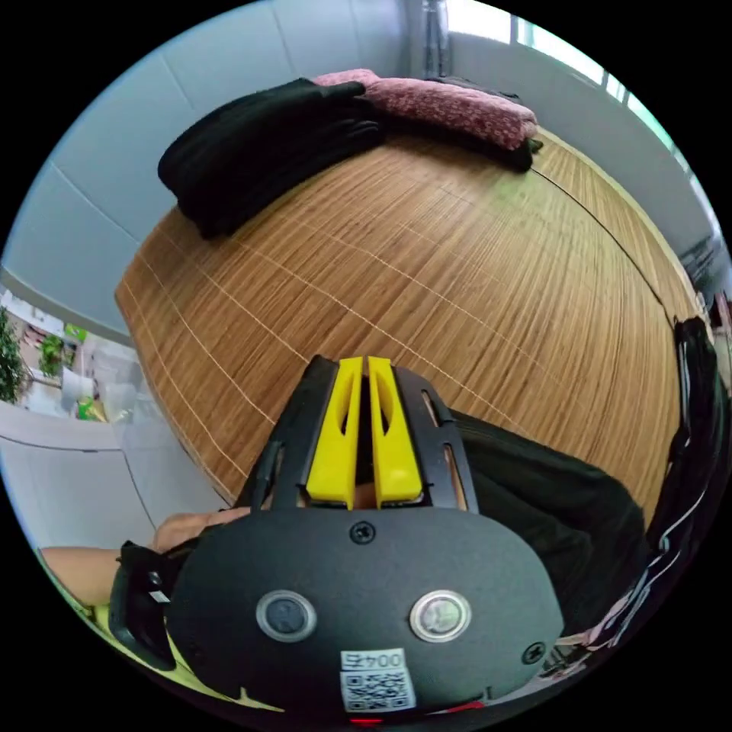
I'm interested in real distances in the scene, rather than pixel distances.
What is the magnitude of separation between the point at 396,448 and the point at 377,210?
28.6cm

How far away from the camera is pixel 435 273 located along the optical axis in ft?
0.67

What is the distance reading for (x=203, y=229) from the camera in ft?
0.81

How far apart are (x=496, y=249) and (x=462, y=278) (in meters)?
0.07

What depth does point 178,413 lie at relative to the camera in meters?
0.21

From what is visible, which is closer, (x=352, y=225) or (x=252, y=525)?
(x=252, y=525)

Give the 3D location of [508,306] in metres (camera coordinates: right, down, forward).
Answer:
(0.149, -0.071, 0.189)

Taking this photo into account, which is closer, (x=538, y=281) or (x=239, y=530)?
(x=239, y=530)

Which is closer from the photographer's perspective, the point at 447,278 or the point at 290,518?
the point at 290,518

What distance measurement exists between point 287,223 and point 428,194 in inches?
8.05

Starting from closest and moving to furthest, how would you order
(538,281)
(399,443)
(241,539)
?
(241,539) < (399,443) < (538,281)

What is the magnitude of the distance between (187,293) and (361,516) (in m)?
0.37

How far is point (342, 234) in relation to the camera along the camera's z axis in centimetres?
22.9

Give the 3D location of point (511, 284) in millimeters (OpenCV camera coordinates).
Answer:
(160, -99, 193)

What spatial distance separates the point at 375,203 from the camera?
23.4 centimetres

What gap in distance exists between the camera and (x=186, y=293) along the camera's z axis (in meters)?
0.24

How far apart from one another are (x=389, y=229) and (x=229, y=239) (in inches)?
9.86

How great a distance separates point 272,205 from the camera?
25.9 centimetres

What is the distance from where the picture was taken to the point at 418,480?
6.3 cm

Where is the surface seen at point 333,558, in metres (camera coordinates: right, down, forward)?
(-0.008, 0.045, 0.040)

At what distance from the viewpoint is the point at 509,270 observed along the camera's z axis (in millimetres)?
196

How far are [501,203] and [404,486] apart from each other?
374mm

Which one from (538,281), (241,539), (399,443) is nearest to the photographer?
(241,539)
